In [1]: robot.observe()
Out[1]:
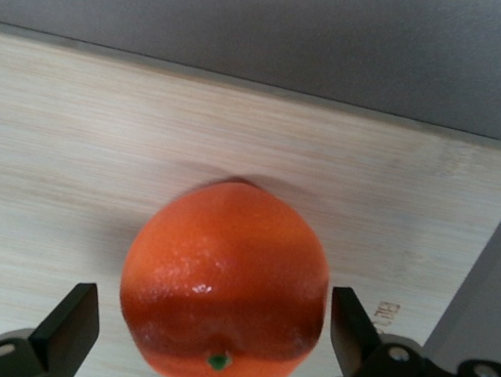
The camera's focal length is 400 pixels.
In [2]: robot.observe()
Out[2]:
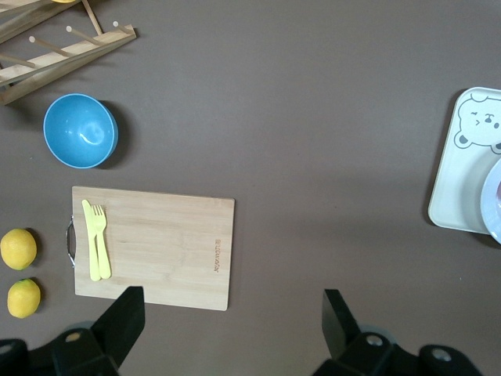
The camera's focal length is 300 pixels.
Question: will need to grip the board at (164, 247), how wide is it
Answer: 32.4 centimetres

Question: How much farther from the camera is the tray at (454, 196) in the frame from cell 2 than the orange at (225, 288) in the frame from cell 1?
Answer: 46.3 centimetres

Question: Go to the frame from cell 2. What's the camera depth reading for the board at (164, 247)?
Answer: 61.9 centimetres

